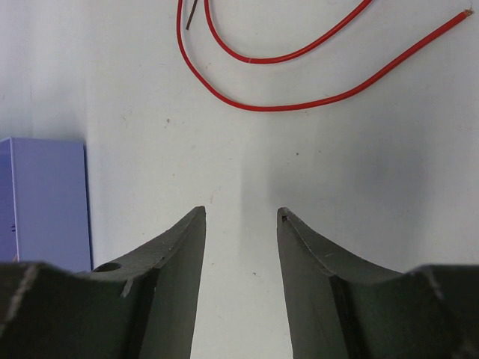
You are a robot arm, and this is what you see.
To bring the tool in line with the purple bin at (43, 211), nudge it left.
The forward offset of the purple bin at (43, 211) from the gripper's fingertips along the tool axis is 8.9 cm.
